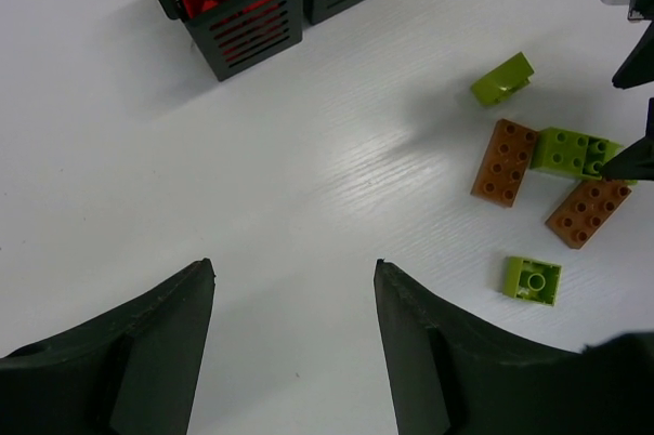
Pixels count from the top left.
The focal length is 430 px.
lateral correction for the black bin @ <258, 23> ... left
forward reach from the gripper tips to the black bin @ <258, 23> (centimeters) ... 18.7
